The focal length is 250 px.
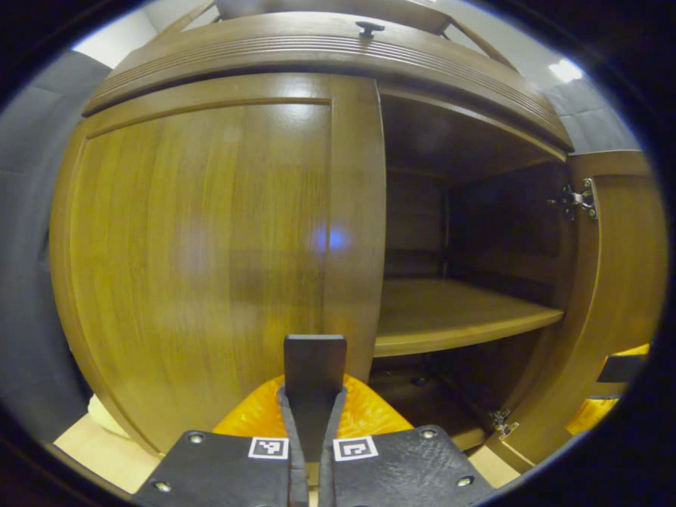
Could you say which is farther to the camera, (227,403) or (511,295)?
(511,295)

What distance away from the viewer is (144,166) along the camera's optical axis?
117mm

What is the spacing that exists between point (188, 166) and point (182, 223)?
0.143 ft

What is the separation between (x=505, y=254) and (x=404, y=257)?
241 mm

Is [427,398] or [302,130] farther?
[427,398]

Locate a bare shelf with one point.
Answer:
(452,317)

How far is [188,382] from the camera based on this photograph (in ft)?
0.45

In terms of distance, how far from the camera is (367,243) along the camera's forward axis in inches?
5.77

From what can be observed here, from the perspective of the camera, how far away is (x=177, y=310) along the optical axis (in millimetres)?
131

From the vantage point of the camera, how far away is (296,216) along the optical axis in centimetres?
14.0

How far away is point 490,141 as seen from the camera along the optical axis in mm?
213

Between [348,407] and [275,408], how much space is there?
0.04 meters

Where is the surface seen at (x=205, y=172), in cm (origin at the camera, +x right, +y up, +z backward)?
(-8.2, 5.9, -12.7)

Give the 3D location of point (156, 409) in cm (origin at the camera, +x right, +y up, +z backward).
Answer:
(-16.7, -17.3, -13.3)

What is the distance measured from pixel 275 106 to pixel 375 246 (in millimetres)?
125

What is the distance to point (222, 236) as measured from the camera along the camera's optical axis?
0.13m

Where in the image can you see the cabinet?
(324,53)

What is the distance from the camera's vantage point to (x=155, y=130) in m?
0.12

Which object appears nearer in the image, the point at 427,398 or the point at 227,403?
the point at 227,403
